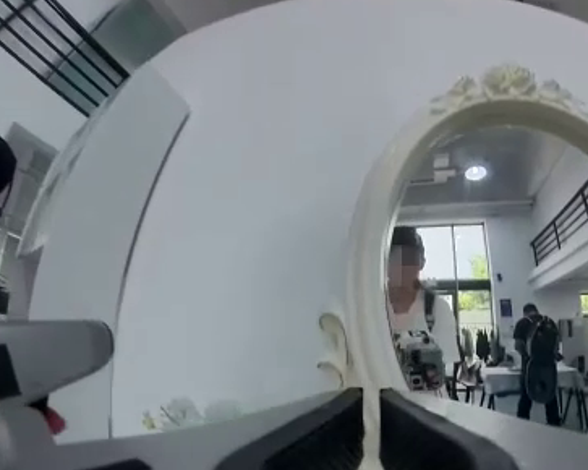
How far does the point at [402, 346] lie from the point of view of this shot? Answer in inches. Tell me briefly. Approximately 10.1 inches.
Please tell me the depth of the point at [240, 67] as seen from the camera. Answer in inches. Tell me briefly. 36.3 inches from the camera.
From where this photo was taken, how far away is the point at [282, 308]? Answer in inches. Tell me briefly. I'd estimate 14.9 inches.
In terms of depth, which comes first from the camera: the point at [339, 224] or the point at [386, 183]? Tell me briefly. The point at [386, 183] is the nearer one.
